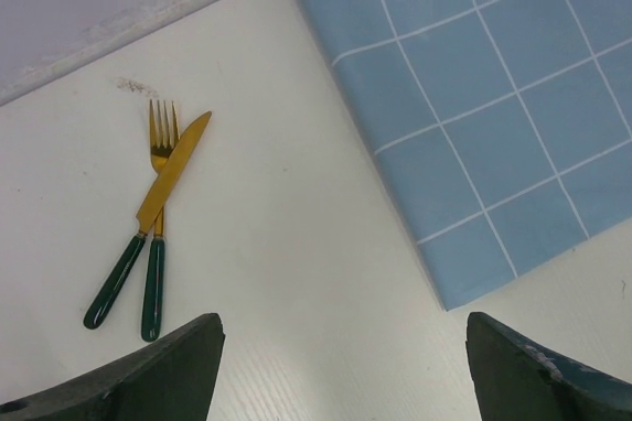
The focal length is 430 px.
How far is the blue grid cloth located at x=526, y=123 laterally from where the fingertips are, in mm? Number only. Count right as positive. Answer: 162
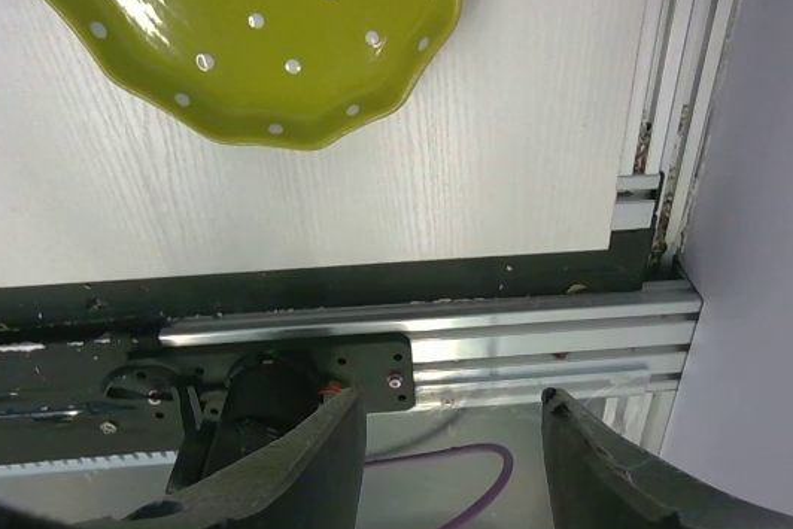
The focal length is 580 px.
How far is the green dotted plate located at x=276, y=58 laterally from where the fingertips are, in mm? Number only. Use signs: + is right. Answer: -91
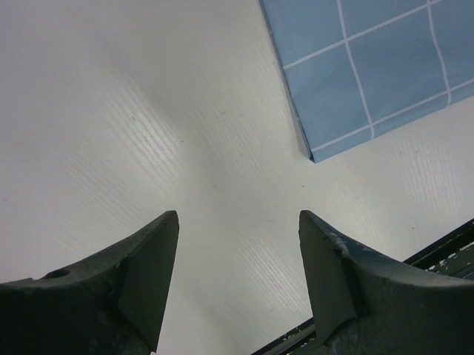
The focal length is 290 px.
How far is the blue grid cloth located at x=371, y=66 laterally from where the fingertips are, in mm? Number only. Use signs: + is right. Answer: 127
